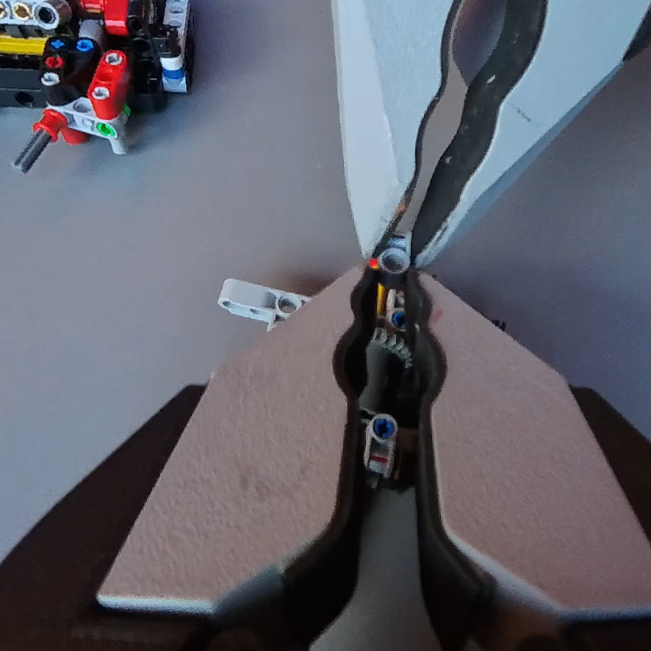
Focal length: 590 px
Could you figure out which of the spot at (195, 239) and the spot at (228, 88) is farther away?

The spot at (228, 88).

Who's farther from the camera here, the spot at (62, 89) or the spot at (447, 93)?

The spot at (447, 93).

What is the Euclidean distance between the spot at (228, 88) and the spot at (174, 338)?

108 millimeters.

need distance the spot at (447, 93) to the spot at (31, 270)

174 millimeters.

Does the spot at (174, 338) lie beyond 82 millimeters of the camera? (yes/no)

Yes.

